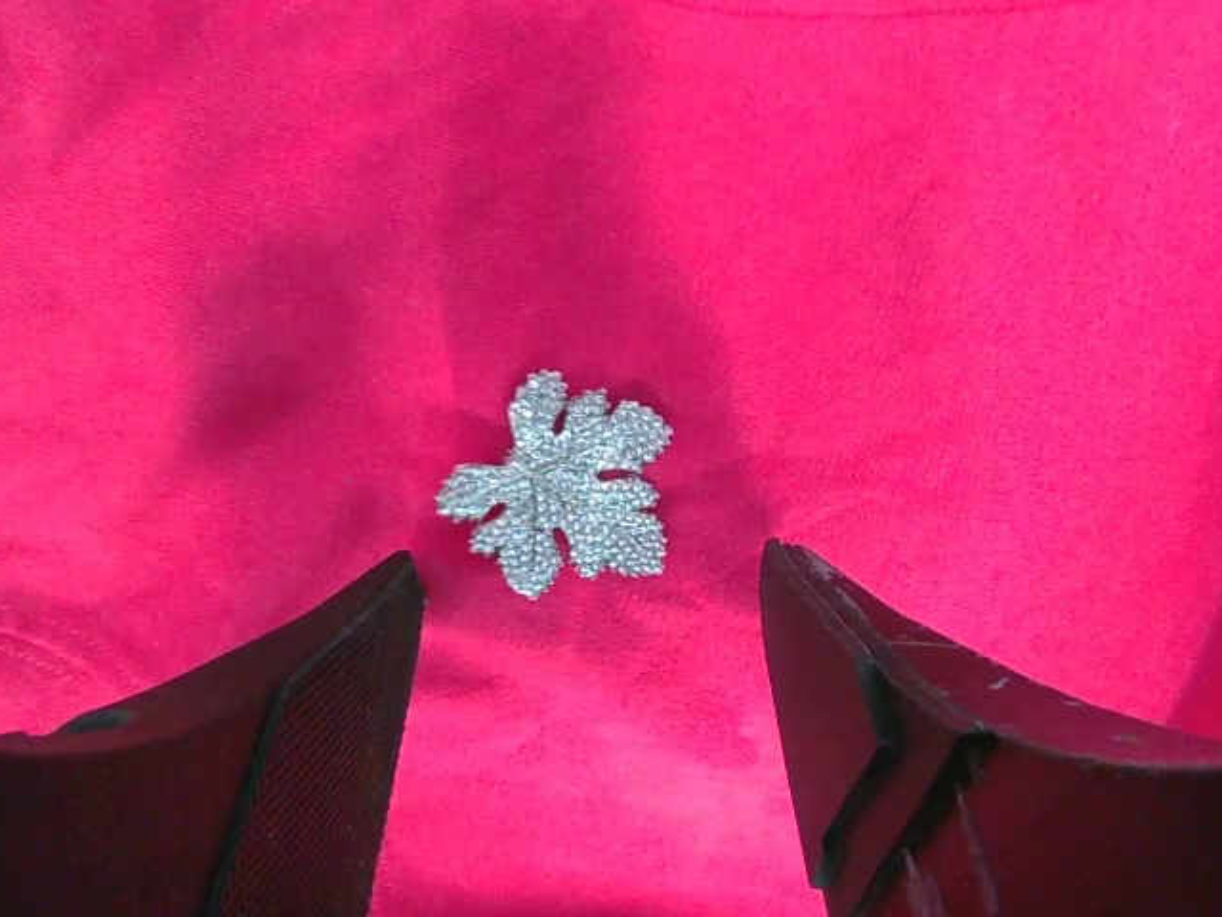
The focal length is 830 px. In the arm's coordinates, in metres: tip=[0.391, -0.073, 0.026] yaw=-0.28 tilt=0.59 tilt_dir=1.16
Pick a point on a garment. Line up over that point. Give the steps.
Garment: at (965, 247)
Going straight down, the gripper lands at: (596, 552)
Offset right in the image ≈ 0.063 m
Offset up in the image ≈ 0.056 m
Image right, in the arm's axes = (cos(yaw), sin(yaw)) = (cos(-0.28), sin(-0.28)) = (0.961, -0.276)
Image up, in the arm's axes = (-sin(yaw), cos(yaw)) = (0.276, 0.961)
Move = offset right × image right + offset up × image up = 0.063 × (0.961, -0.276) + 0.056 × (0.276, 0.961) = (0.076, 0.036) m
Target = tip + move = (0.391, -0.073) + (0.076, 0.036) = (0.467, -0.037) m
Distance to move = √(0.076² + 0.036²) = 0.084 m
Lined up already (within 0.02 m)? 0.084 ≥ 0.02, so no
